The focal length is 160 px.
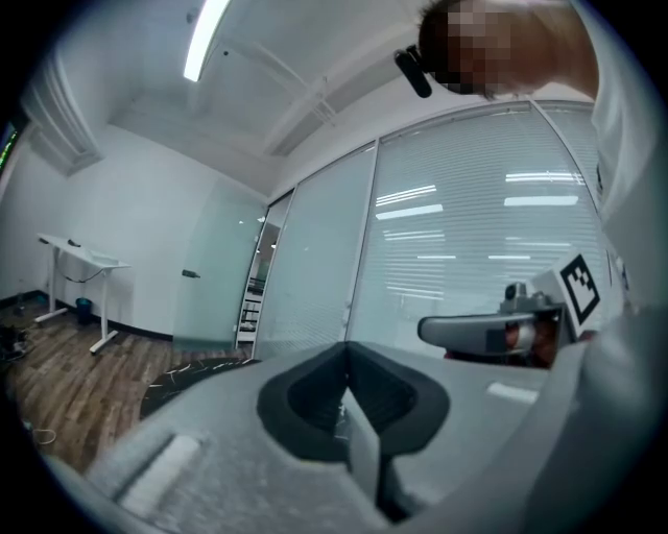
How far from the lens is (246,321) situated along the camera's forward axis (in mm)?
2460

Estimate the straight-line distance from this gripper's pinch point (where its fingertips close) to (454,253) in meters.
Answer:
0.633

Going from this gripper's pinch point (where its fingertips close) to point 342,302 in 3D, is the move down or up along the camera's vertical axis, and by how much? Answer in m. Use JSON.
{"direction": "down", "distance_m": 0.155}

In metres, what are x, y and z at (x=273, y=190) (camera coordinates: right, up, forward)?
(-1.075, 1.203, 2.310)

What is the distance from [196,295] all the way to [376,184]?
2.375 meters

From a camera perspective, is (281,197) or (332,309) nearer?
(332,309)

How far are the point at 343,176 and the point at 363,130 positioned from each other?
500 millimetres

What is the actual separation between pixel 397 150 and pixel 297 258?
1067mm

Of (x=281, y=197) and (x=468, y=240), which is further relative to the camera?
(x=281, y=197)

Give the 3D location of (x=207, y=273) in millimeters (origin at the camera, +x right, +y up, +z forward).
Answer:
(-1752, -123, 1718)

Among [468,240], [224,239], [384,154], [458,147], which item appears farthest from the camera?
[224,239]

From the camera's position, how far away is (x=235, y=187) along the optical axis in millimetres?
1902

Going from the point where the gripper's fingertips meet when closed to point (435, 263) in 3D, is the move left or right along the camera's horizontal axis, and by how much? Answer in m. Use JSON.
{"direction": "right", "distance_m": 0.382}

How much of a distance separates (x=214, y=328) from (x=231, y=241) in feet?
4.100

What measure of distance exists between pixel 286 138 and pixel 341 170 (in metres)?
1.748

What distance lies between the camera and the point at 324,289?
0.958m

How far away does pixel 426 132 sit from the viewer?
75.3cm

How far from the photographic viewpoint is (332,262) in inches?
38.21

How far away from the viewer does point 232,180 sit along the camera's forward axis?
1.859 meters

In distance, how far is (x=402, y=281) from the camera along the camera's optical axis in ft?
2.188

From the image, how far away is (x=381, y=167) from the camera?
91.5cm

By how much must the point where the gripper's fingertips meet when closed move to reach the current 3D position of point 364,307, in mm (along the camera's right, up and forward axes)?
(110, -155, 638)

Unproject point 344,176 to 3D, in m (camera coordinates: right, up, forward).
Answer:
(0.035, 0.683, 1.135)

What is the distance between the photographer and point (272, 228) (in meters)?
2.935

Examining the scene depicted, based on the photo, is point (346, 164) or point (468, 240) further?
point (346, 164)

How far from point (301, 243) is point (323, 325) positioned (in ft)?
2.294

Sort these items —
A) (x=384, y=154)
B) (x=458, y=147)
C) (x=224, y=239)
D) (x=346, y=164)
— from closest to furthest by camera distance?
(x=458, y=147) < (x=384, y=154) < (x=346, y=164) < (x=224, y=239)
